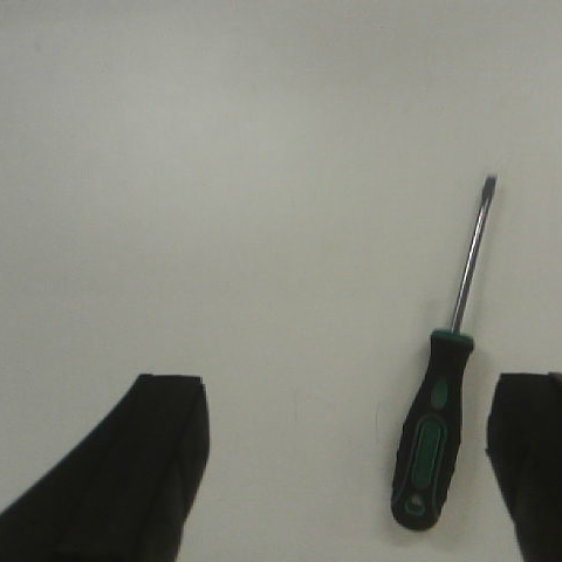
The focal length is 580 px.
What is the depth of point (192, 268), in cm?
39.6
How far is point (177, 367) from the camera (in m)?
0.38
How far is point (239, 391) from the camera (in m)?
0.37
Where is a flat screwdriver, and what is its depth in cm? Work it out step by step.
Location: (449, 353)
Endpoints: (410, 528), (489, 175)
Size in pixels = √((489 - 410)² + (528 - 175)²) = 362 px
Real size ≈ 21.0 cm
Distance = focal length × real size / size in pixels = 580 × 21.0 / 362 = 33.6 cm
